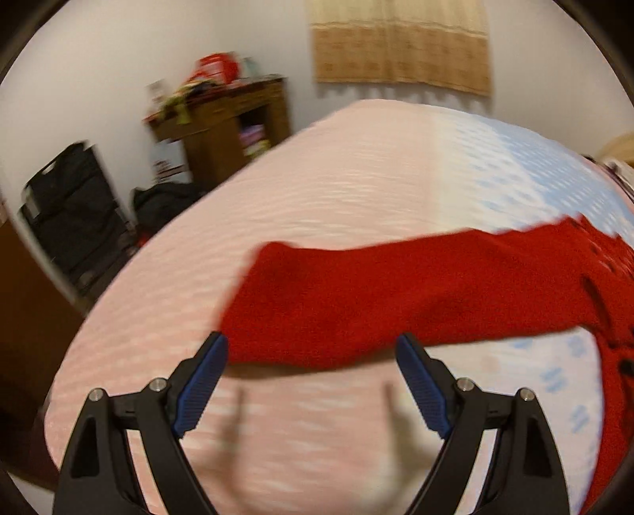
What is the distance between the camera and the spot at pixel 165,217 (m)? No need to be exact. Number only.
1.21

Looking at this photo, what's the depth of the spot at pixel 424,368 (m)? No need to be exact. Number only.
0.08

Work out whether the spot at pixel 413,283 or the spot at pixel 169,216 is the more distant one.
spot at pixel 169,216

